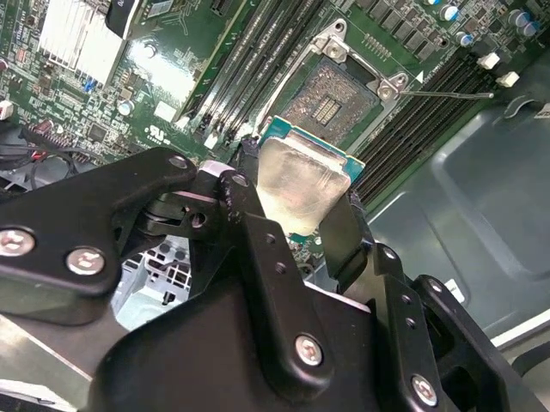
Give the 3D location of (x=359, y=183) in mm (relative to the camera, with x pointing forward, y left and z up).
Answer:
(277, -70, 17)

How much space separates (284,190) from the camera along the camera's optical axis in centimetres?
14.9

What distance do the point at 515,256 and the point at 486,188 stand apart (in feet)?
0.17

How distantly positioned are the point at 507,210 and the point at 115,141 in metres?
0.27

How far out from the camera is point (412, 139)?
9.91 inches

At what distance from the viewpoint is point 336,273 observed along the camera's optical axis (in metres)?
0.13

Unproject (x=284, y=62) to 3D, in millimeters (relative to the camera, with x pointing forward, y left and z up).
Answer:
(224, -7, 94)

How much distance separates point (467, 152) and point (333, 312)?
21.0 cm

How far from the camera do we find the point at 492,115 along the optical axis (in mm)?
238

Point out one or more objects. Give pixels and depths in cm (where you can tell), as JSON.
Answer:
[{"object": "thin wire locking lever", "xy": [446, 94]}, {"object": "cpu", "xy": [302, 188], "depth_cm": 14.8}]

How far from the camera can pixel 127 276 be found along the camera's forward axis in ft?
0.96

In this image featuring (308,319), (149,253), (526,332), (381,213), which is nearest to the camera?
(308,319)

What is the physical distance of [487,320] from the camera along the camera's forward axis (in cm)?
16.8

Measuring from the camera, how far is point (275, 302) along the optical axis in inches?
2.68

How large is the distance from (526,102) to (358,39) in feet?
0.37

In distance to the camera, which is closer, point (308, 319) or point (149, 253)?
point (308, 319)

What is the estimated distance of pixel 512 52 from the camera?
0.723 ft
